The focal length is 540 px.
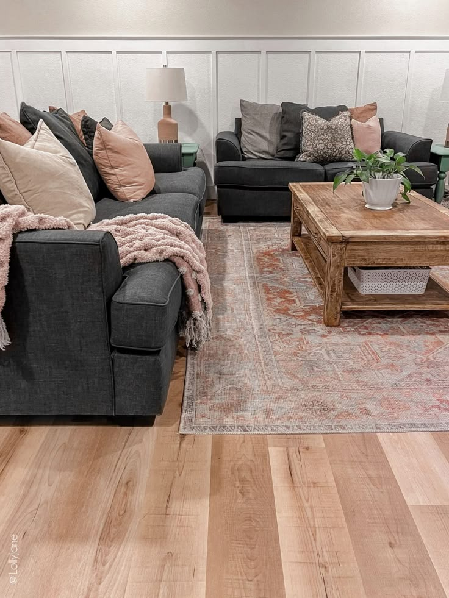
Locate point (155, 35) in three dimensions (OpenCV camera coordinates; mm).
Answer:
(-639, -2458, 4984)

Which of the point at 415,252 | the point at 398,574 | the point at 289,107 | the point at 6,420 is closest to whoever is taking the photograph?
the point at 398,574

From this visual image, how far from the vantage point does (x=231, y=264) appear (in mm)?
3547

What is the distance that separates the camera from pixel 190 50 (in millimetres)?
5027

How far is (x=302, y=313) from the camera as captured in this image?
2.83m

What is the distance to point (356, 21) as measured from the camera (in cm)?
498

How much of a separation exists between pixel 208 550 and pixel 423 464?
2.48 feet

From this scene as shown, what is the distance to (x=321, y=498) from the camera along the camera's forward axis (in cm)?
157

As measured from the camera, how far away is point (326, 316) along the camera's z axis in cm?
266

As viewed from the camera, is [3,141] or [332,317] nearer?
[3,141]

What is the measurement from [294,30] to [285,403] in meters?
4.21

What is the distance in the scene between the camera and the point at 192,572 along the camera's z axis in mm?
1327

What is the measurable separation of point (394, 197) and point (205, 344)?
1.39 metres

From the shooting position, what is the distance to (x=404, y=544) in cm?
141

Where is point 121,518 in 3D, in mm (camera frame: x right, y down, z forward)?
(-289, 613, 1495)

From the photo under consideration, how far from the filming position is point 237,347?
2.46 metres

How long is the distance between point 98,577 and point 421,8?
538 centimetres

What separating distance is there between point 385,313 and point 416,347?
1.37 ft

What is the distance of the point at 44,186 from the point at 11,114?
3.62m

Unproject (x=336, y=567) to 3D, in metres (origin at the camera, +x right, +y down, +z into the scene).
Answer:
(0.28, 0.67, 1.34)

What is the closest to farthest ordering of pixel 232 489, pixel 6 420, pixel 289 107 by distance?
pixel 232 489, pixel 6 420, pixel 289 107

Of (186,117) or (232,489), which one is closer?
(232,489)

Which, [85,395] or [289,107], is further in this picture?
[289,107]
